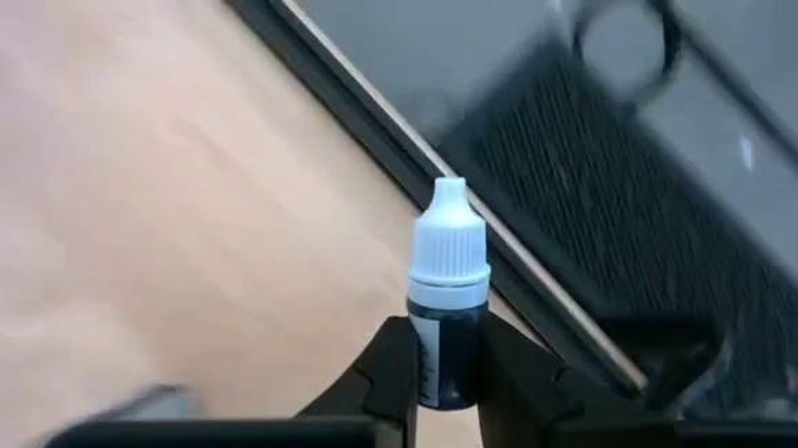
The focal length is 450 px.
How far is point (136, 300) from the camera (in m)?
0.232
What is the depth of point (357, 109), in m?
0.257
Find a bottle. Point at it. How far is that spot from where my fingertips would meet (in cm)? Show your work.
Where the fingertips would meet: at (444, 327), depth: about 10.9 cm
Bottle: at (447, 303), depth: about 8.8 cm
Forward = object depth - fingertip depth = 8.8 - 10.9 = -2.1 cm
Right of the fingertips: about -0.1 cm
Down from the fingertips: about -0.8 cm
Straight-line distance = sqrt(forward^2 + right^2 + down^2) = sqrt((-2.1)^2 + (-0.1)^2 + (-0.8)^2) = 2.2 cm
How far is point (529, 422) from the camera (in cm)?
6.5
